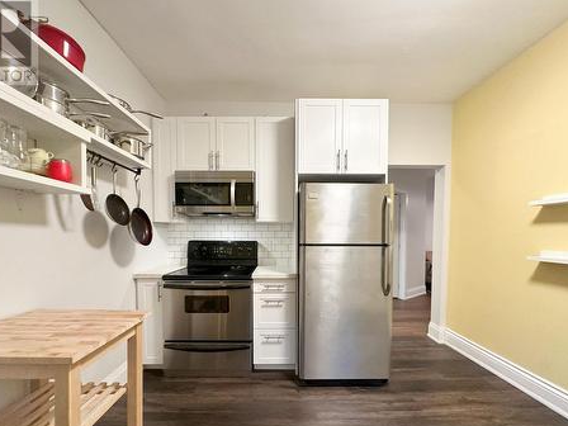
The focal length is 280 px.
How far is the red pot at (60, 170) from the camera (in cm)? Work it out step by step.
Endpoints: (45, 170), (72, 170)
Real size ~ 11.7 cm
Apparent size = 72 - 45 = 27 px
Distance = focal length * real size / apparent size = 280 * 11.7 / 27 = 121.3 cm
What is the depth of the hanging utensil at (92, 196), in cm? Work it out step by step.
Endpoints: (91, 164), (92, 211)
Real size ~ 30.6 cm
Apparent size = sqrt((92 - 91)**2 + (211 - 164)**2) = 47 px
Distance = focal length * real size / apparent size = 280 * 30.6 / 47 = 182.3 cm
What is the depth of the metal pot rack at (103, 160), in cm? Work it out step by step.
Endpoints: (86, 155), (140, 174)
Real size ~ 37.2 cm
Apparent size = sqrt((140 - 86)**2 + (174 - 155)**2) = 57 px
Distance = focal length * real size / apparent size = 280 * 37.2 / 57 = 182.7 cm
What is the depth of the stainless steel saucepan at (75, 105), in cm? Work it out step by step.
Endpoints: (34, 92), (110, 118)
Real size ~ 34.7 cm
Apparent size = sqrt((110 - 34)**2 + (118 - 92)**2) = 80 px
Distance = focal length * real size / apparent size = 280 * 34.7 / 80 = 121.5 cm
